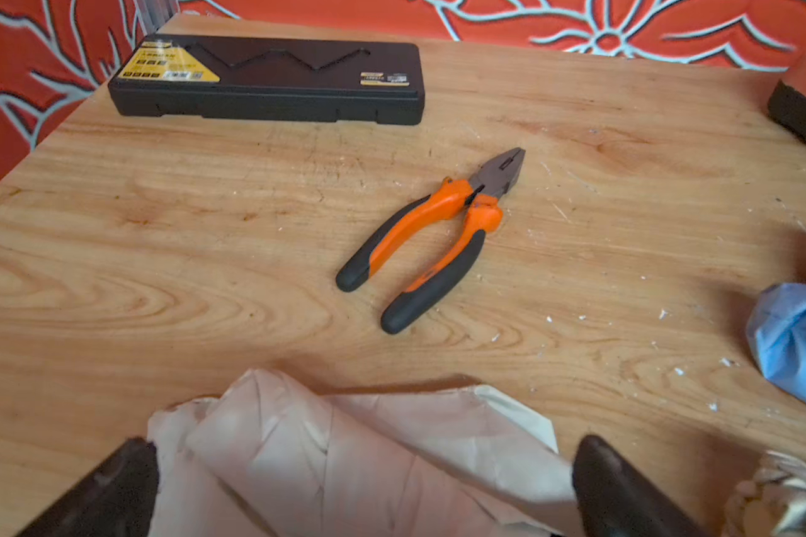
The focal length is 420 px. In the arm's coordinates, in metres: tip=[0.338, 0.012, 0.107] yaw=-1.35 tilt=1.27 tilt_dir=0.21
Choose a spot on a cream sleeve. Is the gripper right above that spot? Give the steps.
Cream sleeve: pixel (308, 513)
Where the gripper would land: (361, 513)
Offset right in the picture ≈ -0.015 m
Offset up in the picture ≈ 0.000 m
Picture right, in the arm's axes = (cos(yaw), sin(yaw)) = (cos(-1.35), sin(-1.35)) = (0.219, -0.976)
Picture up, in the arm's axes = (-sin(yaw), cos(yaw)) = (0.976, 0.219)
Move = offset right × picture right + offset up × picture up = -0.015 × (0.219, -0.976) + 0.000 × (0.976, 0.219) = (-0.003, 0.015) m
Target = tip + move = (0.338, 0.012) + (-0.003, 0.015) = (0.335, 0.027) m
Distance to move = √((-0.003)² + 0.015²) = 0.015 m
Lined up (within 0.02 m)? 0.015 < 0.02, so yes
